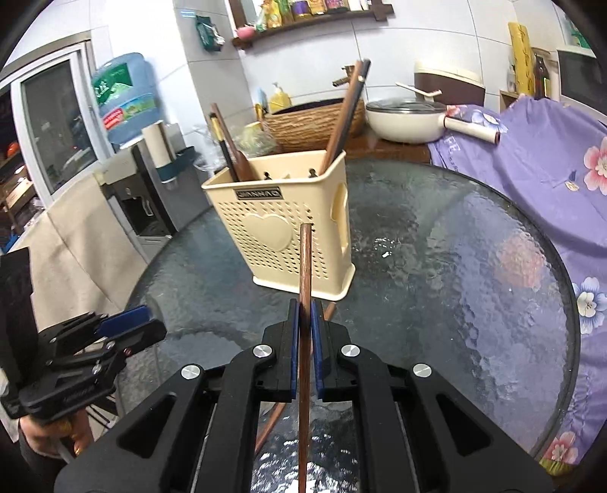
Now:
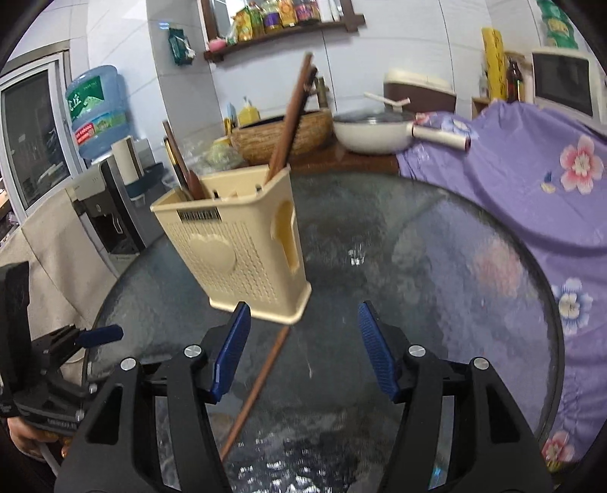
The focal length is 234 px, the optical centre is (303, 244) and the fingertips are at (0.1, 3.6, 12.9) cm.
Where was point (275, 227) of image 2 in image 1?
[332, 208]
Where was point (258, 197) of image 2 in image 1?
[321, 177]
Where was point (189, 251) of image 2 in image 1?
[240, 230]
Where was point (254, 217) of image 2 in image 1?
[318, 197]
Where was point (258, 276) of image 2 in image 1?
[311, 255]
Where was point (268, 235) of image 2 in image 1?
[327, 215]
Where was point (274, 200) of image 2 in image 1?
[334, 181]
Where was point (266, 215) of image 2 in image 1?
[327, 195]
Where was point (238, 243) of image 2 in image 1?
[296, 222]
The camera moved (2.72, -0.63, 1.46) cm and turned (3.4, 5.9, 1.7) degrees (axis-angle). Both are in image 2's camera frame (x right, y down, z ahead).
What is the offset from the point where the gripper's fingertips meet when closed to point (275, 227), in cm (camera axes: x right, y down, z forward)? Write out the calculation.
Same point in image 1: (332, 208)
Lens distortion: small
With the camera's turn undone = (332, 208) rotated by (-3.4, -5.9, -1.7) degrees = (307, 222)
Disparity in x = 307 − 275 = 32 px
Pixels from centre = 307 − 303 = 4 px
Depth = (focal length × move right − pixels from centre × move ahead) / disparity = (234 × 2.72 − 4 × 1.46) / 32 = (636.48 − 5.84) / 32 = 630.64 / 32 = 19.7 cm
Right of the camera = (x − centre x) × depth / focal length = (275 − 303) × 19.7 / 234 = -2.4 cm
Down from the camera = (y − centre y) × depth / focal length = (227 − 244) × 19.7 / 234 = -1.4 cm
Offset = (right, down, depth) − fingertips = (-2.4, -1.4, 19.7) − (0.1, 3.6, 12.9) = (-2.5, -5.0, 6.8) cm
Between the fingers? no
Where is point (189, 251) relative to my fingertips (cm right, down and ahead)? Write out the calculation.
Same point in image 1: (240, 230)
Lens distortion: too large to triangulate
Estimated depth ≈ 23.1 cm
Right of the camera ≈ -12.3 cm
Down from the camera ≈ 0.8 cm
Offset = (right, down, depth) − fingertips = (-12.3, 0.8, 23.1) − (0.1, 3.6, 12.9) = (-12.4, -2.8, 10.2) cm
Between the fingers? no
